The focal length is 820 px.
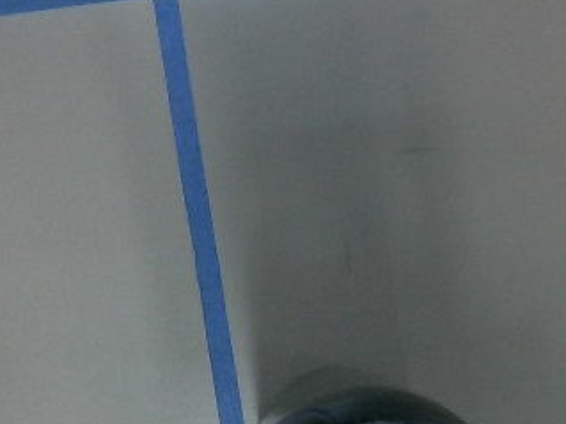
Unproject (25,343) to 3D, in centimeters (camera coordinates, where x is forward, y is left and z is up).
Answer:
(34.5, 10.6, -5.4)

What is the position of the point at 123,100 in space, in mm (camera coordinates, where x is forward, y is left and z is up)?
(356, 66, 46)

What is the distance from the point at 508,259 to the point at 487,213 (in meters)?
0.022

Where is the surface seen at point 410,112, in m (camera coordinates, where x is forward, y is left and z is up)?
(0.355, -0.055, 0.043)

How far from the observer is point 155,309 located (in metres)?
0.346

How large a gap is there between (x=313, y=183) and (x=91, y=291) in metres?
0.103

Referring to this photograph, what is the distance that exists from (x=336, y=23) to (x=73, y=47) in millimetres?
110

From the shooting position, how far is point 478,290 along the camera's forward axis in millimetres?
346

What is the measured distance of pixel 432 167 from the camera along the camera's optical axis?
0.352m

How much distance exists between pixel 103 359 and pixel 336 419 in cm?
17.7

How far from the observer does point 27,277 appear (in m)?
0.348

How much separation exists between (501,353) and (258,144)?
0.450ft

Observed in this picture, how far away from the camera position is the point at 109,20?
35.9 cm

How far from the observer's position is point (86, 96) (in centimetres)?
35.6

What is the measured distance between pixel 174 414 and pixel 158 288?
5.3cm

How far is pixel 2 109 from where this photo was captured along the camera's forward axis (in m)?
0.355

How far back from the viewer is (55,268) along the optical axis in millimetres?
348

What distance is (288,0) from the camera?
1.182 ft
